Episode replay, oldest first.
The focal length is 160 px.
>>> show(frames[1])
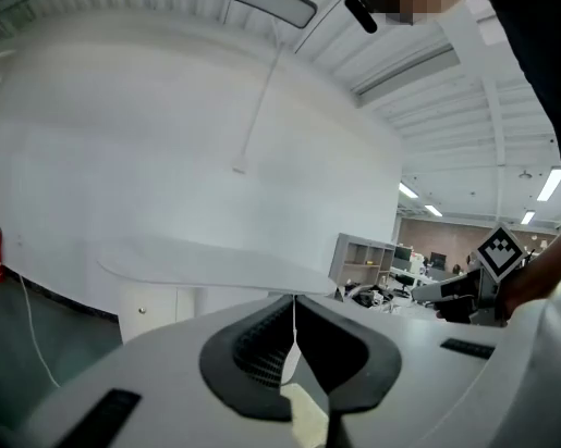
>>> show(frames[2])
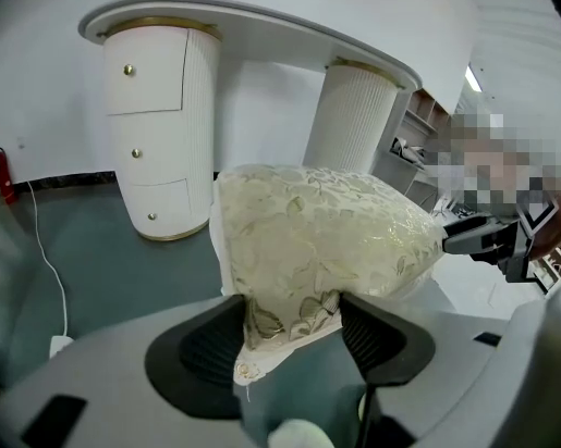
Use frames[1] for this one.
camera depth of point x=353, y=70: 1118 millimetres
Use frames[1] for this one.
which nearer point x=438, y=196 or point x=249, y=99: point x=249, y=99
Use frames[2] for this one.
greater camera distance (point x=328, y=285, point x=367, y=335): point x=328, y=285
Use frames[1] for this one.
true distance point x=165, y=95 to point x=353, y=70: 1638 millimetres
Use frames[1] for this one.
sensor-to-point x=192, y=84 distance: 852 millimetres
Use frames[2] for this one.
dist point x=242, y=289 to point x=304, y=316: 39 millimetres
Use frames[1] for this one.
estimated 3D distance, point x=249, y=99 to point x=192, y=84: 430 millimetres
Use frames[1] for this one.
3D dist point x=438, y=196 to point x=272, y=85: 4172 millimetres
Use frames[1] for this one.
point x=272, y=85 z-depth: 1065 millimetres
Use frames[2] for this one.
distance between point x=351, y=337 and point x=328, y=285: 33 millimetres
